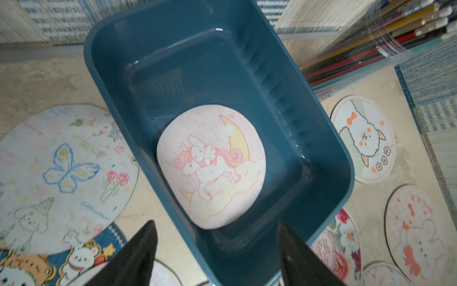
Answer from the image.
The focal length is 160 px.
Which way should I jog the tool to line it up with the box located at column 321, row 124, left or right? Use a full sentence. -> The lateral correction needed for the box located at column 321, row 124 is to the right.
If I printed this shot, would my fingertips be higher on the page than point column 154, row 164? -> No.
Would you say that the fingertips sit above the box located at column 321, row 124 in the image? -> No.
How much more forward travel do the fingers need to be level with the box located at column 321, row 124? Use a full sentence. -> The approach depth from the fingertips to the box located at column 321, row 124 is about 162 mm.
